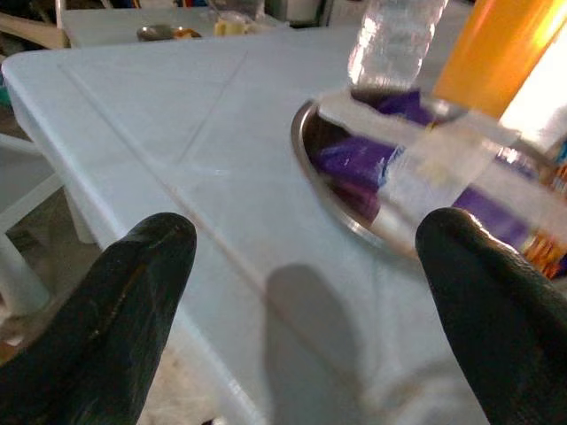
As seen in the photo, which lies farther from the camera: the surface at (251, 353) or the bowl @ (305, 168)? the bowl @ (305, 168)
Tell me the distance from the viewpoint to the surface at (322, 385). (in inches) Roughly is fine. 5 in
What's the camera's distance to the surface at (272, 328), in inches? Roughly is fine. 6 in
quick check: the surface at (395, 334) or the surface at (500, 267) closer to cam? the surface at (500, 267)
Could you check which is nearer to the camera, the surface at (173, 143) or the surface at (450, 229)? the surface at (450, 229)
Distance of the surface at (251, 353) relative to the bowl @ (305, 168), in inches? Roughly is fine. 4 in
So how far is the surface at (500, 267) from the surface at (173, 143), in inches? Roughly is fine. 8 in
